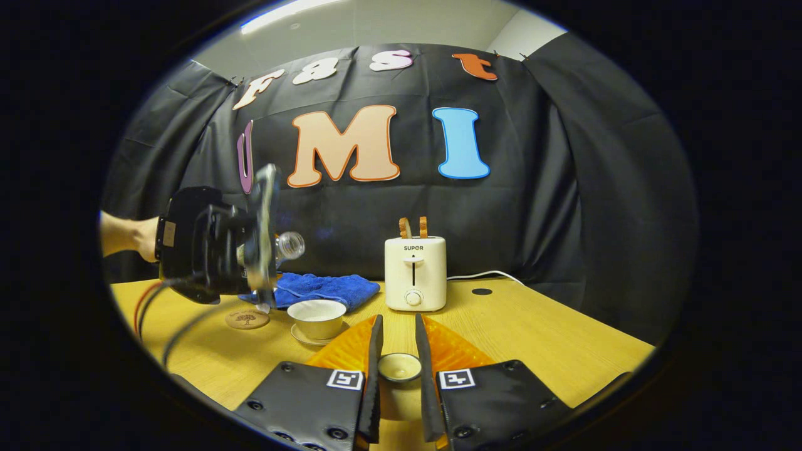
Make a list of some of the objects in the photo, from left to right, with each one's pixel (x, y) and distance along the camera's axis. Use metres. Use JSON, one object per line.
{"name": "purple letter U", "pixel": [245, 174], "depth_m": 0.580}
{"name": "blue towel", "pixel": [351, 290], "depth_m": 0.419}
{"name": "orange letter M", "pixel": [368, 132], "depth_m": 0.577}
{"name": "white bowl", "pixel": [396, 367], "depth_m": 0.091}
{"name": "white toaster", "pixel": [415, 274], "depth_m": 0.378}
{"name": "blue letter I", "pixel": [463, 161], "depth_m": 0.578}

